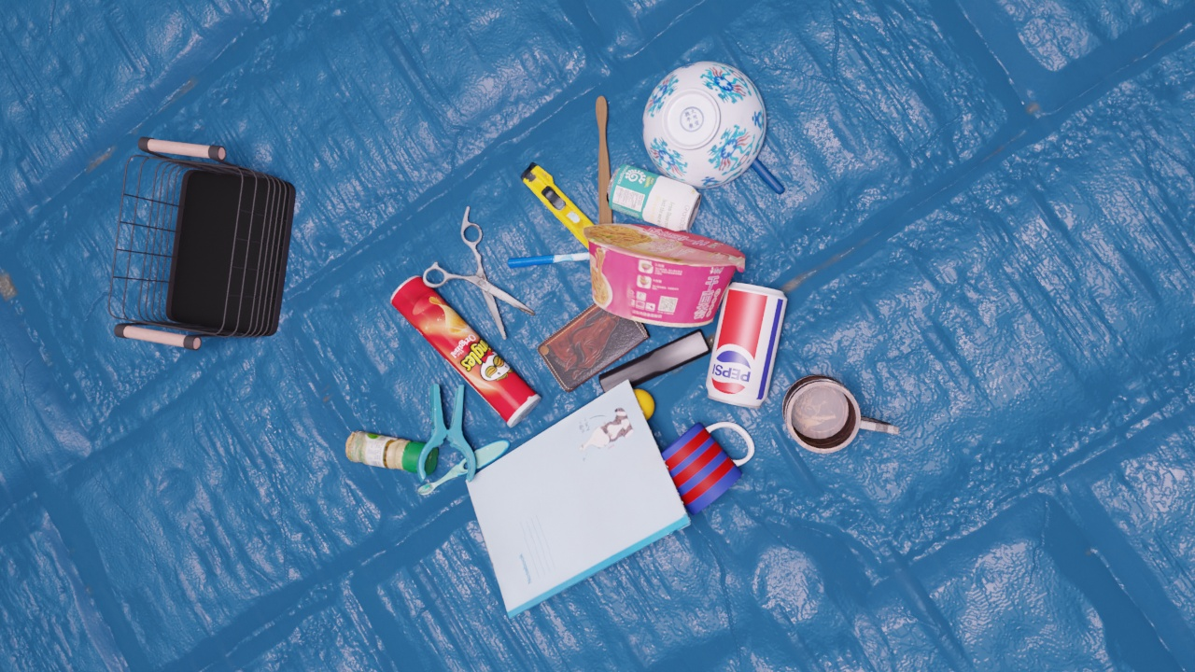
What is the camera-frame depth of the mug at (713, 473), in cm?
97.8
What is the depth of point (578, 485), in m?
0.98
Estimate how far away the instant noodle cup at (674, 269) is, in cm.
94.3
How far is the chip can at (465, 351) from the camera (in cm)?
104.1
